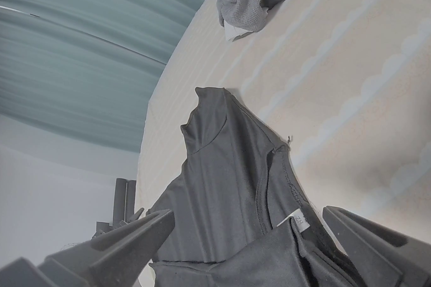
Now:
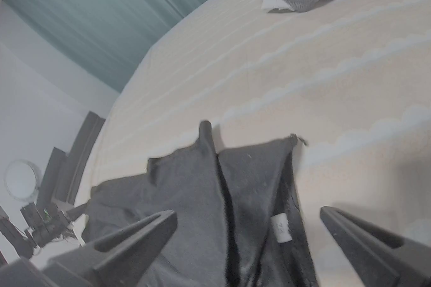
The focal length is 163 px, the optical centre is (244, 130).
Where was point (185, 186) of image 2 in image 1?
[226, 208]
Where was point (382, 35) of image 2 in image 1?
[326, 25]
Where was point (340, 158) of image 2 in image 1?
[325, 144]
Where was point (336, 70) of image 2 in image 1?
[300, 75]
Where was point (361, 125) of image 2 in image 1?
[331, 113]
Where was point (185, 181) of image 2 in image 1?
[225, 205]
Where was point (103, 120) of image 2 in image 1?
[132, 181]
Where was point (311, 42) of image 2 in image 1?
[275, 57]
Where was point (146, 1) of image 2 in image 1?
[127, 65]
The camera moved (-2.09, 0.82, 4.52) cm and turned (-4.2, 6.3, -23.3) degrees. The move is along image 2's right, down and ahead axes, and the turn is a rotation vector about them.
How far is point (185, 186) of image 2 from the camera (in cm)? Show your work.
Same point in image 1: (226, 208)
Lens distortion: too large to triangulate
Estimated depth ~ 18.2 cm
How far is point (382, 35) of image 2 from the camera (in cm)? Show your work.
Same point in image 1: (326, 25)
Lens distortion: too large to triangulate
Estimated depth ~ 13.2 cm
